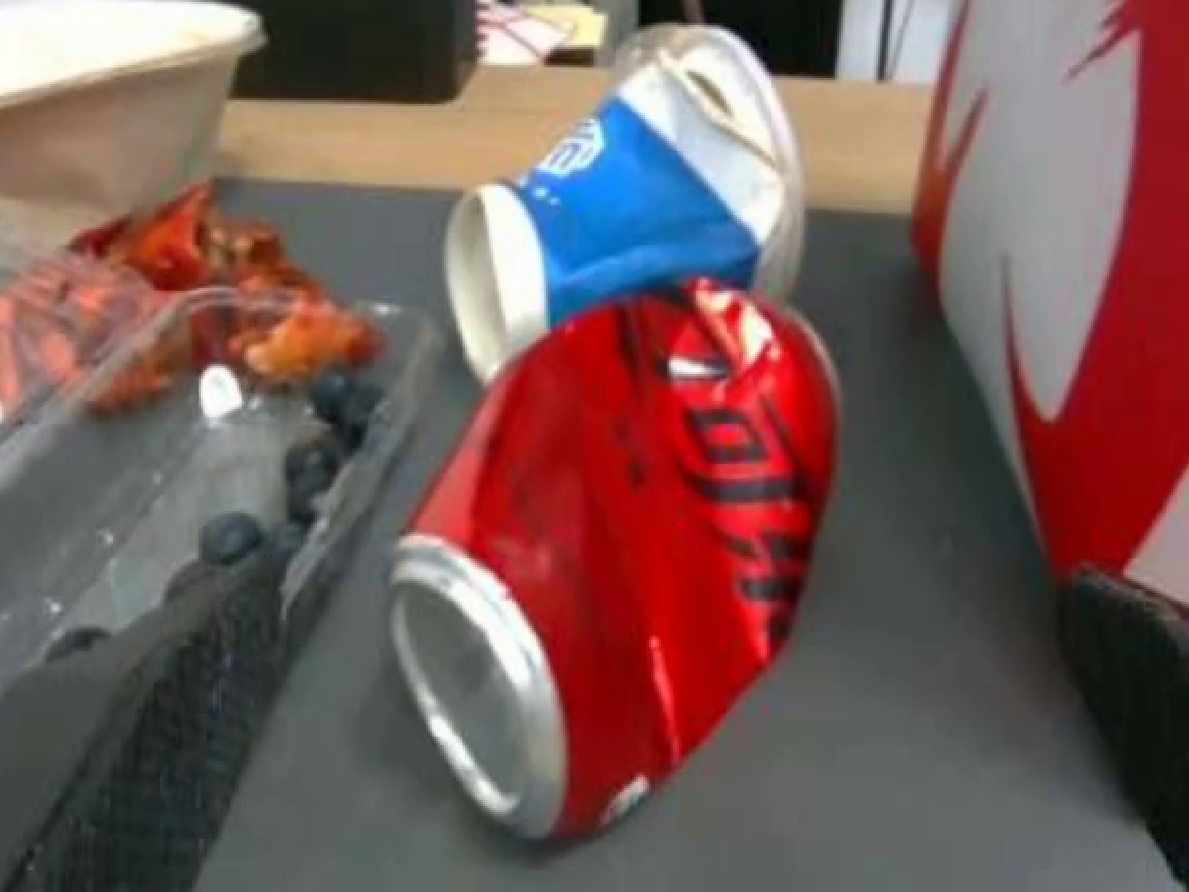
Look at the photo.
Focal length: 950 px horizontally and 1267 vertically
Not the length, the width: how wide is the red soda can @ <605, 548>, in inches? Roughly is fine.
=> 4
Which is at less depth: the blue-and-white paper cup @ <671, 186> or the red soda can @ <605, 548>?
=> red soda can
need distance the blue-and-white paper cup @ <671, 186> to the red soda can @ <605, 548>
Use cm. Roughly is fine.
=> 17
